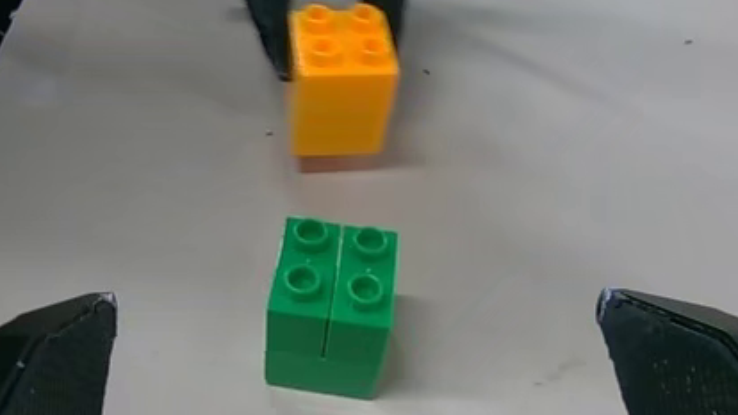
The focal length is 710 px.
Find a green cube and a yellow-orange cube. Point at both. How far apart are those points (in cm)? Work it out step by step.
Green cube: pixel (311, 244), depth ≈ 17.4 cm
Yellow-orange cube: pixel (346, 68), depth ≈ 21.2 cm
Offset across the image ≈ 5.4 cm
Depth offset = 21.2 - 17.4 = 3.8 cm
Straight-line distance = √(offset across the image² + depth offset²) = √(5.4² + 3.8²) = 6.6 cm
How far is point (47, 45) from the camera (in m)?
0.29
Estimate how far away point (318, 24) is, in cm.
22.0
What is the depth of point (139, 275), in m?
0.21
